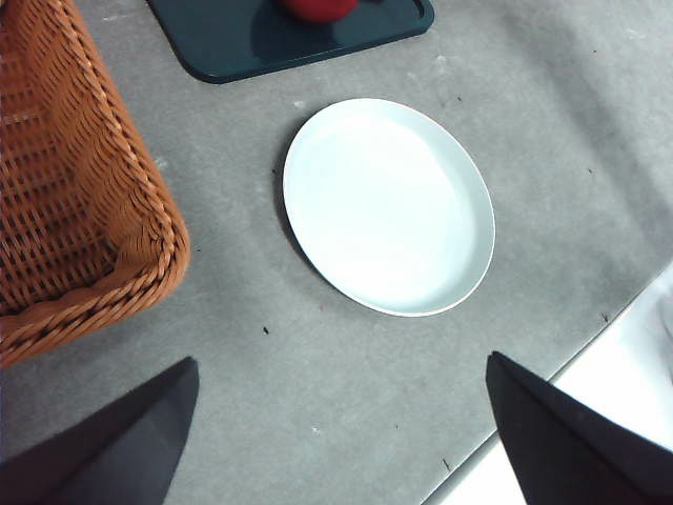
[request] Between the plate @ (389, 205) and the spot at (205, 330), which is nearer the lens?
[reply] The spot at (205, 330)
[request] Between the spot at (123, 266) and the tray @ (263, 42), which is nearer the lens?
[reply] The spot at (123, 266)
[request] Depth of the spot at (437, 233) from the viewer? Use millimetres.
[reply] Approximately 404 millimetres
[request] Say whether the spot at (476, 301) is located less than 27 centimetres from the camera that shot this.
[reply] No
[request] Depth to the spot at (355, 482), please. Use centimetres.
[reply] Approximately 31.4 centimetres
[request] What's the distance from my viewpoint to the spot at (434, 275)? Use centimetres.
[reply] Approximately 38.7 centimetres
